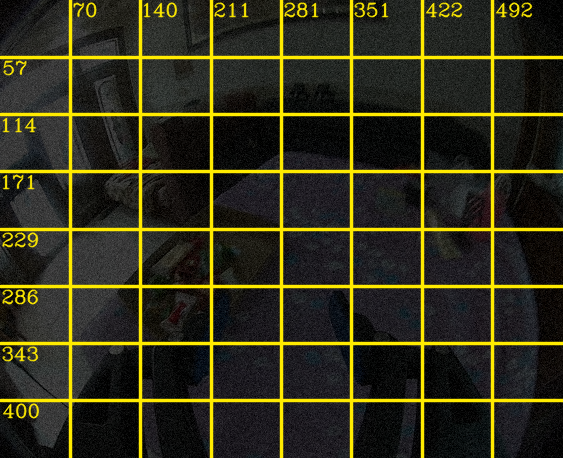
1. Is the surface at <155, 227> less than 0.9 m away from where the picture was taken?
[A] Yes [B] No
B
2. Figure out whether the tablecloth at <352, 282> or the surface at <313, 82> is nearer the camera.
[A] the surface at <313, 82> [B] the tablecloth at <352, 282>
B
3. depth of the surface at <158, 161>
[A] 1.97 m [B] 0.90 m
A
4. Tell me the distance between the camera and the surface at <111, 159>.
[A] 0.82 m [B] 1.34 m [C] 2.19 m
C
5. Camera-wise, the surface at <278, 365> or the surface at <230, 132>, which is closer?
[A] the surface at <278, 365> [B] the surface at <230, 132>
A
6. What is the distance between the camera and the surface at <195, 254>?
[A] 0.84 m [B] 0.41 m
B
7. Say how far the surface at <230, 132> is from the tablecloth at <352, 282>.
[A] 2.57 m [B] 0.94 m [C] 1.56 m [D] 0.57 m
C
